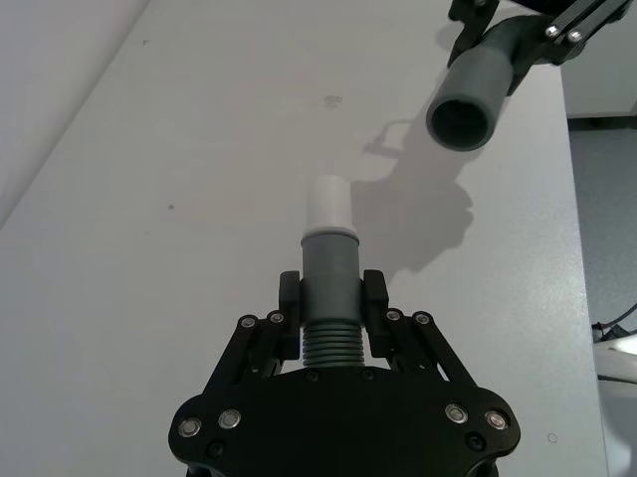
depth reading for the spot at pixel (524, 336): 24.8 cm
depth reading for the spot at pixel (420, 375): 12.2 cm
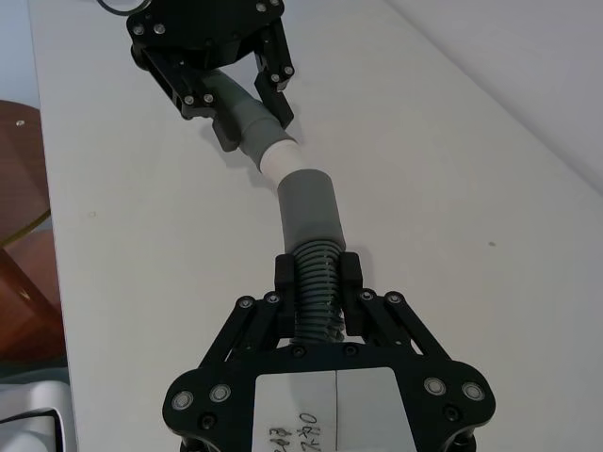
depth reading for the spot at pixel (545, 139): 37.1 cm
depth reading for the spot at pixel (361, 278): 15.5 cm
